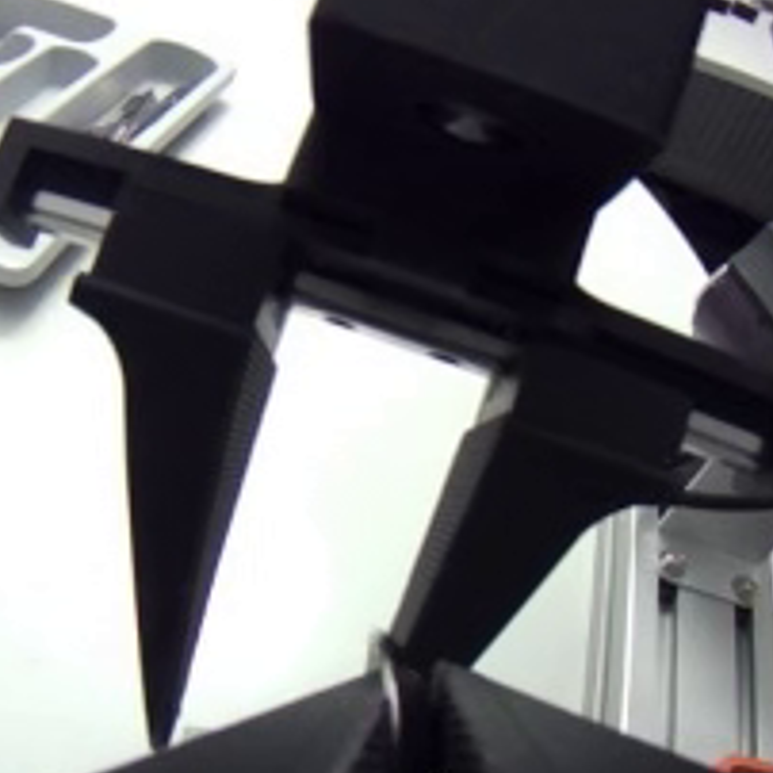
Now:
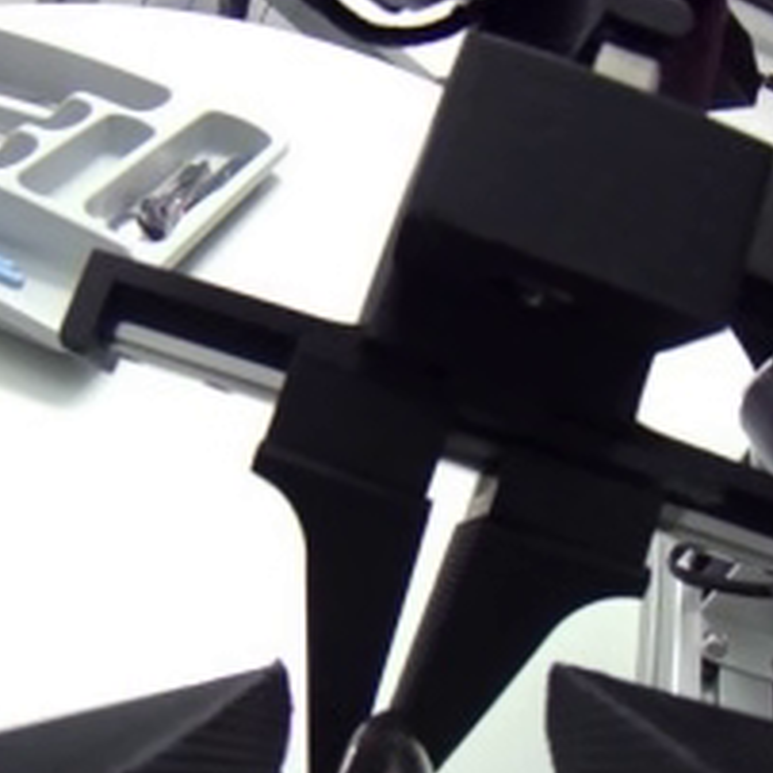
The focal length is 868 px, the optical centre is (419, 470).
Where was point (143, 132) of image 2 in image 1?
[86, 62]
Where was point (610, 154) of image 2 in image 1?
moved
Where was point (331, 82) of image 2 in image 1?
[285, 9]
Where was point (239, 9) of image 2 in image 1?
out of view
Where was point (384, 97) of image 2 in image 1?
hidden
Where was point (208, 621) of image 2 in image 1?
hidden
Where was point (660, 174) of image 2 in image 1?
moved
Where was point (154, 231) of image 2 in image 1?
hidden
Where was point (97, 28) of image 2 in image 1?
out of view
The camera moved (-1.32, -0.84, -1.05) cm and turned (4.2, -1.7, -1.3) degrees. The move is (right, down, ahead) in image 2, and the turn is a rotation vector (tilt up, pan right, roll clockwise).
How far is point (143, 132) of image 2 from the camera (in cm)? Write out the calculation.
Same point in image 1: (86, 62)
Lens distortion: too large to triangulate
Depth ≈ 55.2 cm
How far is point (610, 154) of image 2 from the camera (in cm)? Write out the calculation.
Same point in image 1: it moved, so can't triangulate
Depth ≈ 9.8 cm
